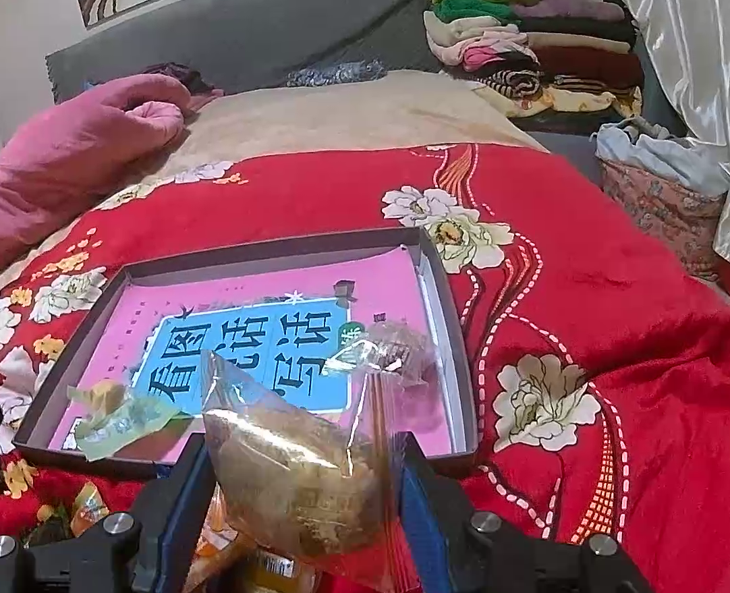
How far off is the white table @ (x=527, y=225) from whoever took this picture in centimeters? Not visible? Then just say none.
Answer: none
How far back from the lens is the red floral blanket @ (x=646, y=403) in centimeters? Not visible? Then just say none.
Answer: 22.5
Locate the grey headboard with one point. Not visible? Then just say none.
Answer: (x=240, y=32)
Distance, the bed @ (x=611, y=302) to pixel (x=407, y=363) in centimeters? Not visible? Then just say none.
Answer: 17.7
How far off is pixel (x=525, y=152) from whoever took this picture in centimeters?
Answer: 60.7
